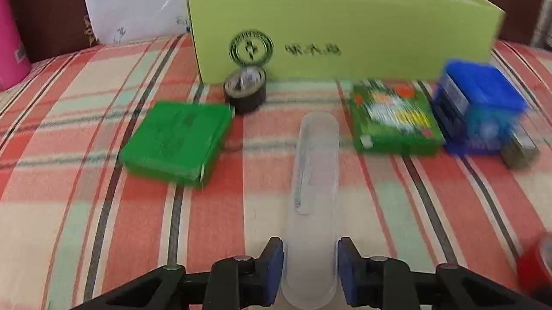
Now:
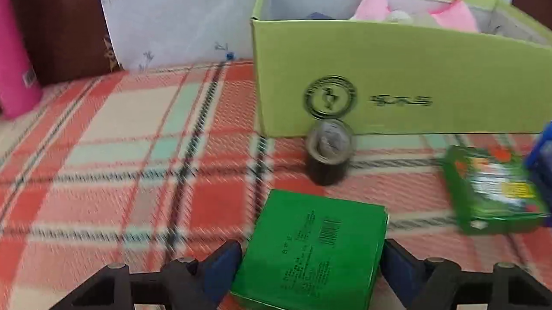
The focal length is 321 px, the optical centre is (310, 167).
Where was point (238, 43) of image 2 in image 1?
hidden
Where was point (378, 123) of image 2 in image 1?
[295, 71]
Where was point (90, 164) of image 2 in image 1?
[67, 113]
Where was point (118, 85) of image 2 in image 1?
[94, 56]
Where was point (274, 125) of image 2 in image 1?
[207, 73]
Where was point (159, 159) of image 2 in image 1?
[120, 105]
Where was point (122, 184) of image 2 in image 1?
[90, 124]
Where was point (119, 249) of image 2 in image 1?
[81, 169]
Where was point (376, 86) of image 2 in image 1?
[289, 38]
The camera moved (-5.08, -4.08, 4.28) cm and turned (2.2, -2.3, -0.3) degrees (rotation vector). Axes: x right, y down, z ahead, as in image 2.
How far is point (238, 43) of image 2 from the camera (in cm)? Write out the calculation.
Same point in image 1: hidden, so can't triangulate
Depth by eye: about 33.0 cm
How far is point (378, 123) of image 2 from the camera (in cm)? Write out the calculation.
Same point in image 1: (295, 71)
Lens distortion: small
With the camera's turn undone = (295, 71) rotated by (-2.2, 2.3, 0.3) degrees = (308, 84)
Shift in x = 308 - 378 = -70 px
Pixels from centre = 308 - 310 = -2 px
Depth = (focal length * move right - pixels from centre * move ahead) / shift = (321 * (-5.08) - (-2) * 4.28) / (-70) = (-1630.68 - (-8.56)) / (-70) = -1622.12 / (-70) = 23.2 cm
